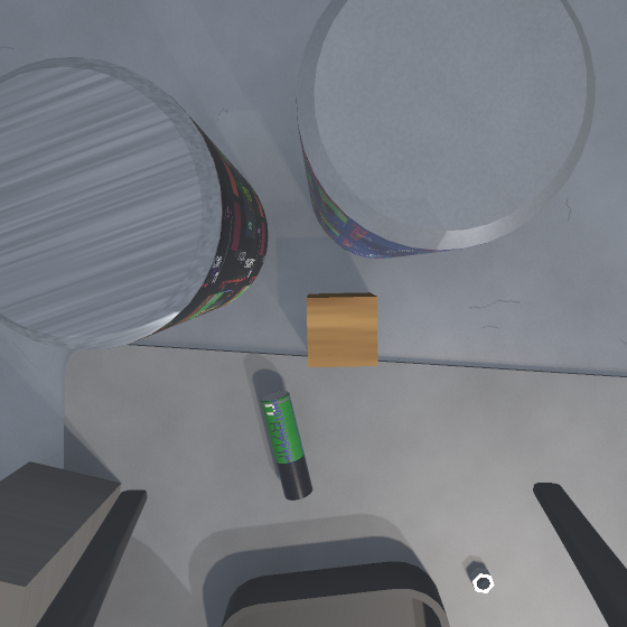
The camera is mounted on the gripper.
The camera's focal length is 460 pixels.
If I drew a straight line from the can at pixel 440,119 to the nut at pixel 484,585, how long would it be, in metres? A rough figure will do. 0.23
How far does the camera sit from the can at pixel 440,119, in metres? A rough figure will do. 0.10
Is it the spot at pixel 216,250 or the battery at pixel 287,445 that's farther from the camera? battery at pixel 287,445
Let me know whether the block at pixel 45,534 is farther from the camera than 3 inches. yes
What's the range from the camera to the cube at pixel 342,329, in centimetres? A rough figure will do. 20
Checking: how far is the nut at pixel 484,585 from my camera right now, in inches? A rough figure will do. 9
